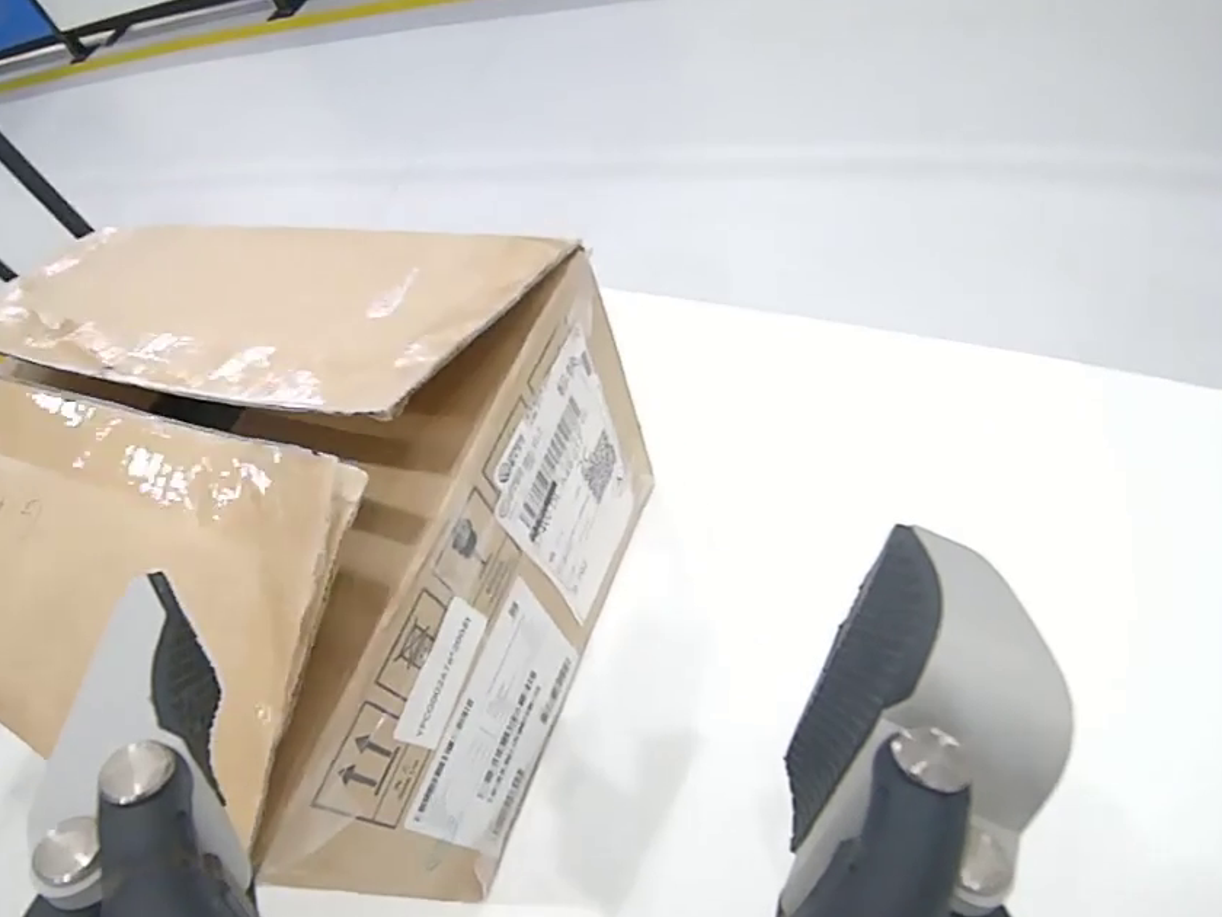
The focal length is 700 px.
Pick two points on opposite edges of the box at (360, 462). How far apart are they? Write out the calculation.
Physical size ≈ 29.4 cm
Endpoints: (217, 228), (539, 754)
Size in pixels = √((539 - 217)² + (754 - 228)²) = 617 px
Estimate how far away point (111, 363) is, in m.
0.263
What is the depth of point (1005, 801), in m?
0.077
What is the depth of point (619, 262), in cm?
140.3
